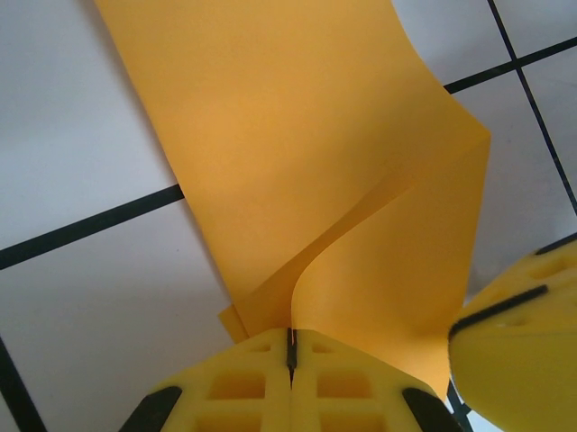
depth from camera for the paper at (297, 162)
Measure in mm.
About 102 mm
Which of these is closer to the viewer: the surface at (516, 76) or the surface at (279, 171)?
The surface at (279, 171)
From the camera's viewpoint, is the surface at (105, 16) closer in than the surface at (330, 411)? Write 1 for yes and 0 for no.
0
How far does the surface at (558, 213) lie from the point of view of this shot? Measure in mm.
About 149 mm
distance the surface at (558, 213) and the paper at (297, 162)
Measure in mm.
About 121 mm
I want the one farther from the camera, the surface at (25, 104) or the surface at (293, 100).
The surface at (293, 100)
